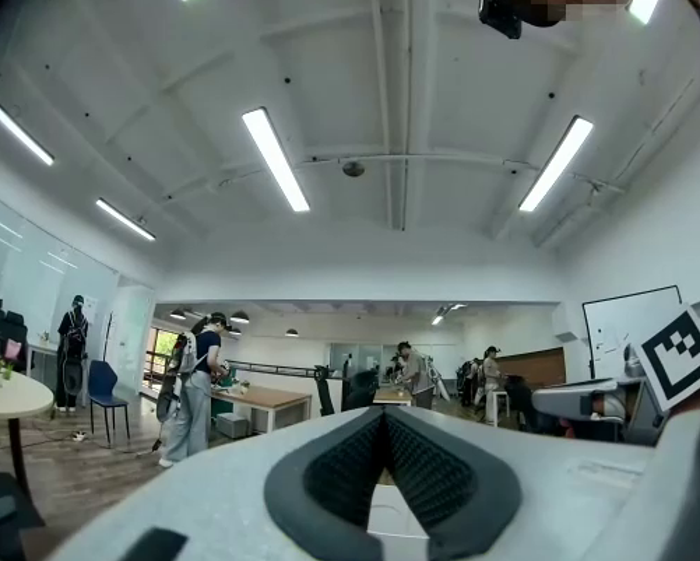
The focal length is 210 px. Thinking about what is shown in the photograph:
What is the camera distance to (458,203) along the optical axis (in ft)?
9.621

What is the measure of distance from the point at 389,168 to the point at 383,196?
0.694 meters

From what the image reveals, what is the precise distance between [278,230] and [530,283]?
458.4cm

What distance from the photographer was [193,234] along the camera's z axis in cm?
427.4

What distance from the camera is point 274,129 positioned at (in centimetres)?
157.6

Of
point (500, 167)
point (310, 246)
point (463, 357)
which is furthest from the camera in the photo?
point (463, 357)

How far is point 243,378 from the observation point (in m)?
2.964

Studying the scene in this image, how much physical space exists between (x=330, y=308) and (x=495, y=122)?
17.878ft

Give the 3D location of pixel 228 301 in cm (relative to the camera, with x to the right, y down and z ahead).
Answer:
(-232.4, 35.6, 379.7)

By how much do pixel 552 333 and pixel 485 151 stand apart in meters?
3.438

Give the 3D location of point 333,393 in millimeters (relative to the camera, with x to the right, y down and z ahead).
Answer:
(-258, 1537, 2637)

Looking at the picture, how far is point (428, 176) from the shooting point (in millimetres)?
2625

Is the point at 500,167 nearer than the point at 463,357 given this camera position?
Yes

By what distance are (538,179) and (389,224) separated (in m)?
2.287

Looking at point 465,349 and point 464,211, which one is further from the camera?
point 465,349

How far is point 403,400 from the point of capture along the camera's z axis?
252.8 centimetres

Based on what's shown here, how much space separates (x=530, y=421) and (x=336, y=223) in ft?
13.881

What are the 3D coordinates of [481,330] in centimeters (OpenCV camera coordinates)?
(369.2, 137.2, 513.0)

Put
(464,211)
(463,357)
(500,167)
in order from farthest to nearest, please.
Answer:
(463,357), (464,211), (500,167)

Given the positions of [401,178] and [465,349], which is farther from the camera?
[465,349]

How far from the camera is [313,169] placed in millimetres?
2894

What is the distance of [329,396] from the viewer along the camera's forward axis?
207.3cm

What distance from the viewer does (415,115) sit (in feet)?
5.897
